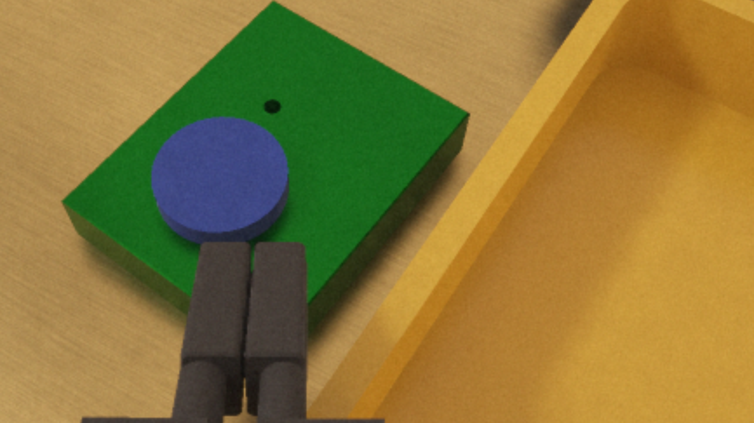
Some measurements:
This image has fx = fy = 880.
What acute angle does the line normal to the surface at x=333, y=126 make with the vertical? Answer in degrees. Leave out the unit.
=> 0
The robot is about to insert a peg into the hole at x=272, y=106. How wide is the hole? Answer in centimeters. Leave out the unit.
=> 0.4
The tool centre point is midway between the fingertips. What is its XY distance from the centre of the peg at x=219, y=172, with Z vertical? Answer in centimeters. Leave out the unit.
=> 3.5
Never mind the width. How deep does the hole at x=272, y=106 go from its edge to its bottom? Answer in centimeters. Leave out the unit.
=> 0.3
